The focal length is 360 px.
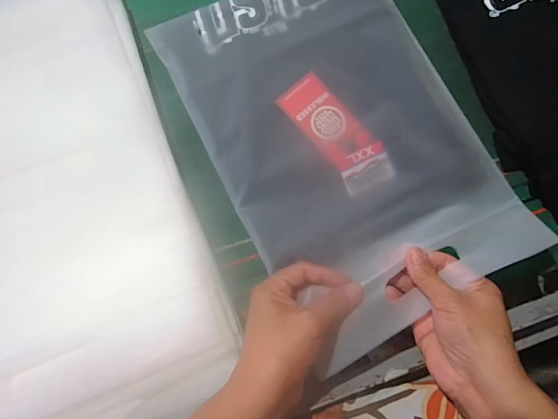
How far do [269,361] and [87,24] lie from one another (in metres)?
0.35

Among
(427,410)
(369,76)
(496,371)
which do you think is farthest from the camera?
(369,76)

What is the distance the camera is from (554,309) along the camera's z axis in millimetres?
323

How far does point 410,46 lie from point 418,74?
3.3cm

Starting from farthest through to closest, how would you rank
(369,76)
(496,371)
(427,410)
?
(369,76)
(427,410)
(496,371)

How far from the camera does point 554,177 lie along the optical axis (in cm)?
32.4

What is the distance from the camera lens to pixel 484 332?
25.7 centimetres

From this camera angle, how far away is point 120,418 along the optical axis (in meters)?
0.33

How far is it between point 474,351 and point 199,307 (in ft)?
0.71

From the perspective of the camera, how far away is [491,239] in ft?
1.03

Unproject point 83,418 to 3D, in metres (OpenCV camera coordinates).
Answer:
(-0.157, 0.167, 0.324)

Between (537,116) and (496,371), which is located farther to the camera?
(537,116)

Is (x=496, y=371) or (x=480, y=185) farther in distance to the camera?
(x=480, y=185)

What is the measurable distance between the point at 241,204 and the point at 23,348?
0.21 m

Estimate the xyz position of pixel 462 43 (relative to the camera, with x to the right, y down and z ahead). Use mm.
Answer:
(197, -178, 362)

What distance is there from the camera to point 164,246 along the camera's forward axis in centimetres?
33.9

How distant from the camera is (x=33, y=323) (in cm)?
32.9

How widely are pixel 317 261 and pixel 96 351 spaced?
0.20 metres

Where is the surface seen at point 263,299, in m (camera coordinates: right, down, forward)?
(-0.011, 0.069, 0.293)

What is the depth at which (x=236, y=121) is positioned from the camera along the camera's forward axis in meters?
0.35

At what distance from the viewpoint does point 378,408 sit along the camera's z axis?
31.7 centimetres

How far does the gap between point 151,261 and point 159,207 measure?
0.162 ft
